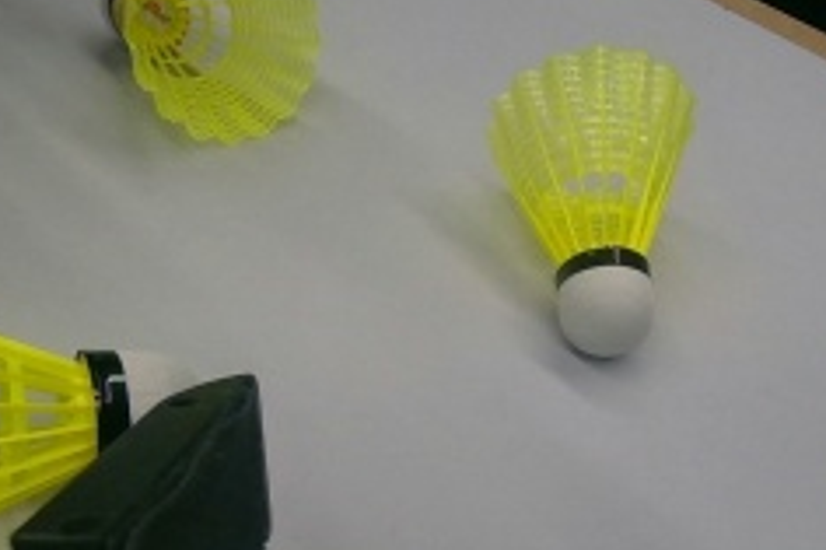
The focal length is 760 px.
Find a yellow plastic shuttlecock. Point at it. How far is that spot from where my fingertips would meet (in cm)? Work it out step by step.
Where the fingertips would meet: at (552, 408), depth ≈ 11.2 cm
Yellow plastic shuttlecock: at (593, 110), depth ≈ 21.1 cm
Forward = object depth − fingertip depth = 21.1 − 11.2 = 9.9 cm
Right of the fingertips ≈ 1.9 cm
Down from the fingertips ≈ -7.7 cm
Straight-line distance = √(forward² + right² + down²) = √(9.9² + 1.9² + (-7.7)²) = 12.7 cm
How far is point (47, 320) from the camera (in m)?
0.186
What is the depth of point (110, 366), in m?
0.146
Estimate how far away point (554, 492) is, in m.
0.181
